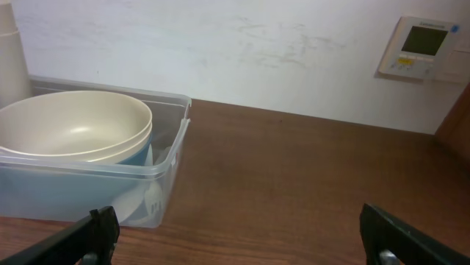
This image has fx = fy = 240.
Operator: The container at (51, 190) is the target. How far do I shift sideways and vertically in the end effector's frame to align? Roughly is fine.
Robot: 7 in to the left and 3 in down
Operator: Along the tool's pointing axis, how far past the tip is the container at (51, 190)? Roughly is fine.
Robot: about 4 in
